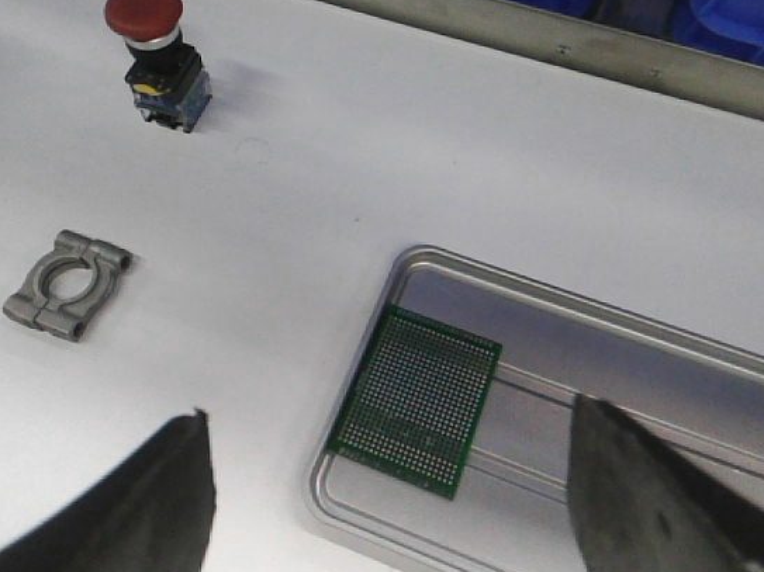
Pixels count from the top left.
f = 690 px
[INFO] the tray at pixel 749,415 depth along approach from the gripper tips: 173 millimeters
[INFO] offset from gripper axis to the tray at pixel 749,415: Right 167 millimeters, then down 102 millimeters
